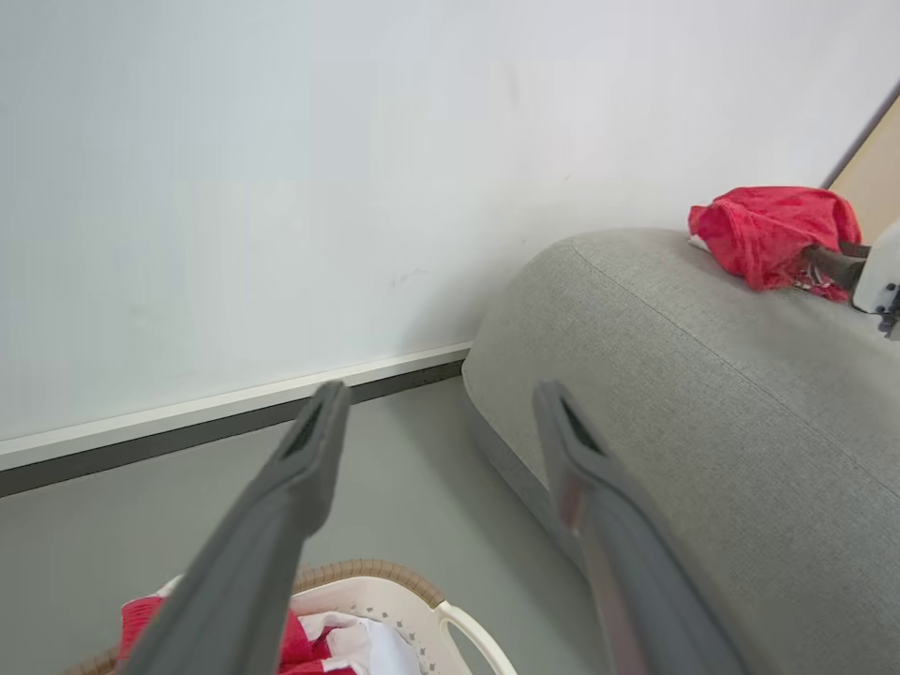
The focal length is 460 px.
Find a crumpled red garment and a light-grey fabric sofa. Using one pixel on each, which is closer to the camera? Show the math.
Crumpled red garment: pixel (766, 231), depth ~ 42.5 cm
Light-grey fabric sofa: pixel (720, 451), depth ~ 36.9 cm
Depths: 36.9 < 42.5
Closer to the camera: light-grey fabric sofa
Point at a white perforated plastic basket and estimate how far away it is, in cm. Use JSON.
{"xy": [415, 600], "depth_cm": 33.5}
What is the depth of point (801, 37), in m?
0.73
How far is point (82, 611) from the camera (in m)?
0.37
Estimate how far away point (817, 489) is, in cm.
32.9
